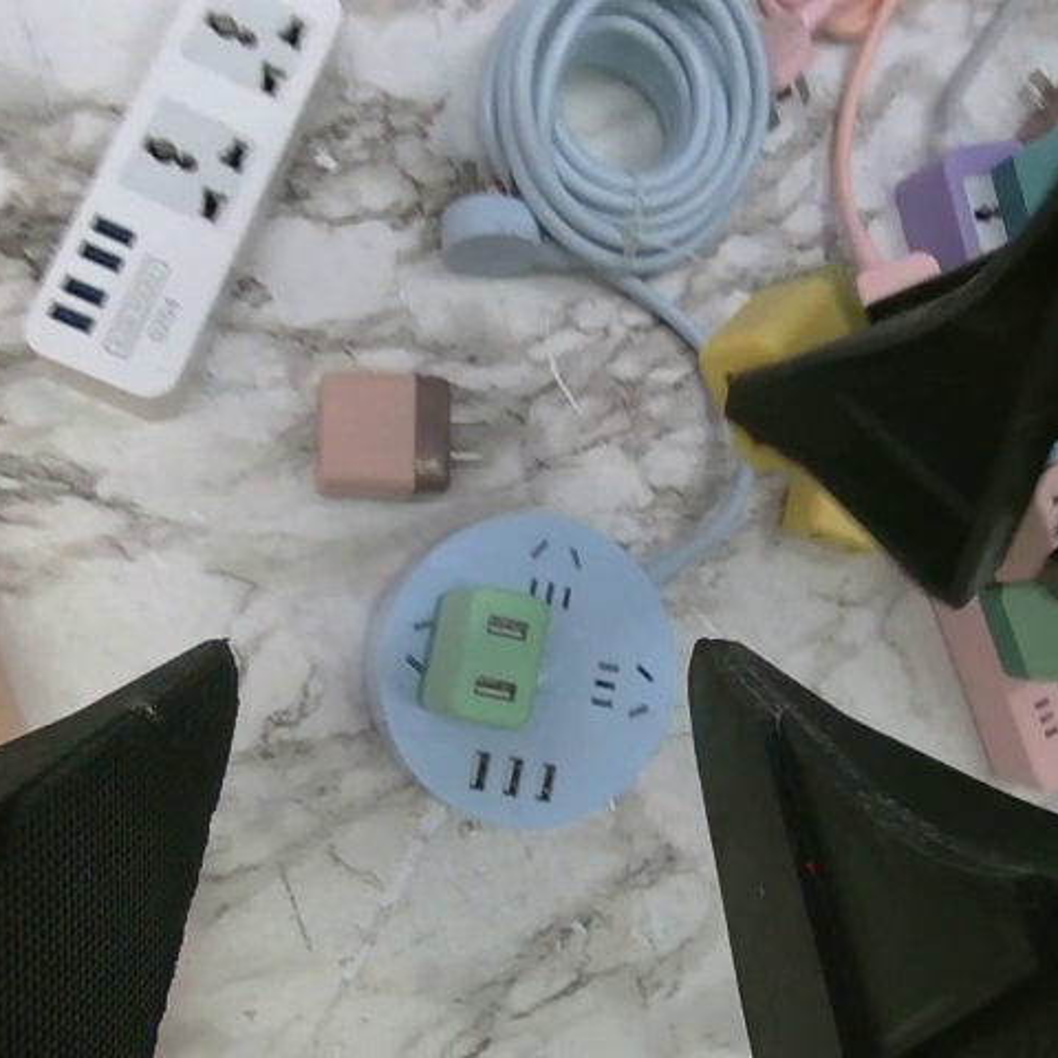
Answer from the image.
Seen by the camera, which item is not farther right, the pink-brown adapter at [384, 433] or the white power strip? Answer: the white power strip
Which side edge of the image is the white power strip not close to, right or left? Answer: right
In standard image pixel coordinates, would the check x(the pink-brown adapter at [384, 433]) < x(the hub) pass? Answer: yes
